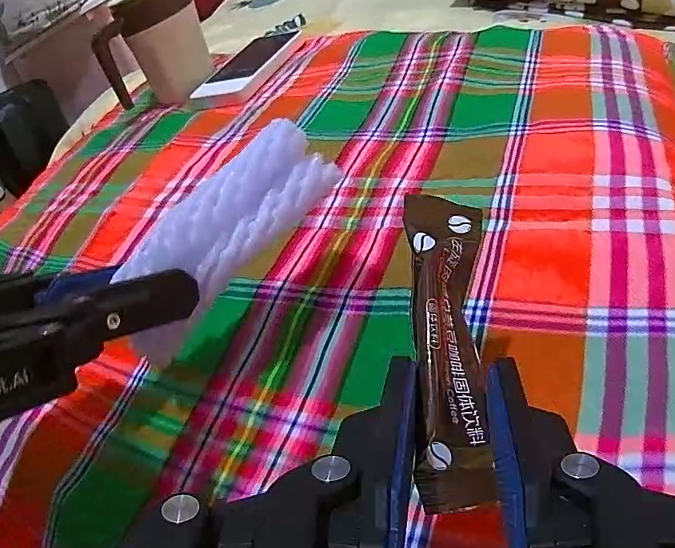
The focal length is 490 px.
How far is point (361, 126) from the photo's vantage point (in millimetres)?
337

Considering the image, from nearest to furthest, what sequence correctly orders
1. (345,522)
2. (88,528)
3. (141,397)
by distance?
(345,522), (88,528), (141,397)

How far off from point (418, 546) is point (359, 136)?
260mm

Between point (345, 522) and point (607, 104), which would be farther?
point (607, 104)

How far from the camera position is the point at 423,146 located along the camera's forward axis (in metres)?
0.30

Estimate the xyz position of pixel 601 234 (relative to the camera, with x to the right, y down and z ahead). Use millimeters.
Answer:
(121, -18, 204)

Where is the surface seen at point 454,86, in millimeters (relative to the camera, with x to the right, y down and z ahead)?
(81, -135, 329)

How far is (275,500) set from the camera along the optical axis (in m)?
0.07

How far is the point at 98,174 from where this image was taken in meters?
0.42

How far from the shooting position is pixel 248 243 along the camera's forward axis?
18.5 centimetres

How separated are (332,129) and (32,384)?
0.916ft

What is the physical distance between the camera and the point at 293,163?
18.9cm

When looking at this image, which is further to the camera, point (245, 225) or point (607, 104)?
point (607, 104)

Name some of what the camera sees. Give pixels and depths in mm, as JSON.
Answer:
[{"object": "brown coffee sachet", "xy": [448, 346], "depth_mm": 119}]

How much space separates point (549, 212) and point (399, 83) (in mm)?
188

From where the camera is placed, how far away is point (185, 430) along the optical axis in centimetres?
20.7

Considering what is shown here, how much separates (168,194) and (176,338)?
18.8 centimetres

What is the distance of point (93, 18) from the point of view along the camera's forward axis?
0.96 meters
